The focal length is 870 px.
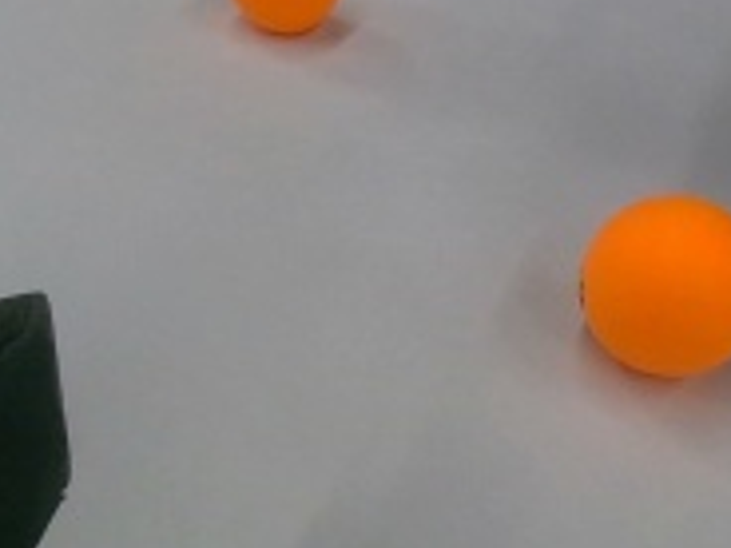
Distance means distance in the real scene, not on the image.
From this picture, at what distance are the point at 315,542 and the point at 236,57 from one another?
0.593 ft

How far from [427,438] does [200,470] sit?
4.7cm

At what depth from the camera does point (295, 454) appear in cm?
17.6

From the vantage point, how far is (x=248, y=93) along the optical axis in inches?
10.78

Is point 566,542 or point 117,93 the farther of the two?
point 117,93

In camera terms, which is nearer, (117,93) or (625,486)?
(625,486)

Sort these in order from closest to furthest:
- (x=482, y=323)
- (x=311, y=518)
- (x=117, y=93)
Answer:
(x=311, y=518), (x=482, y=323), (x=117, y=93)

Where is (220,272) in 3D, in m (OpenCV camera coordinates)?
(-0.036, 0.000, 0.213)

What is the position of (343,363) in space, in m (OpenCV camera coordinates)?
(-0.005, 0.020, 0.195)

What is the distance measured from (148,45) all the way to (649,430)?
202 mm

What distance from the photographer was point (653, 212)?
0.184 metres

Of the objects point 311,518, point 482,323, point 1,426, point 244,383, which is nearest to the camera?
point 1,426

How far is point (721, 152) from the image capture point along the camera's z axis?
27.8cm

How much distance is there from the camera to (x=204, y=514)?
0.164 m

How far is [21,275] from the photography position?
0.205m

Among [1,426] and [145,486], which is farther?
[145,486]

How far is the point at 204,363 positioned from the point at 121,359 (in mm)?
18

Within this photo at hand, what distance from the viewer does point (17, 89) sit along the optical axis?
26.4 cm

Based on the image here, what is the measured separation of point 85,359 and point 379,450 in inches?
2.63

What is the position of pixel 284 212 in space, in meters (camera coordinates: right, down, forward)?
(-0.022, -0.016, 0.232)

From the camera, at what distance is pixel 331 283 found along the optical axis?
8.40 inches

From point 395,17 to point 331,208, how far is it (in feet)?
0.391

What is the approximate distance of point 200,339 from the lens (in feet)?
0.643
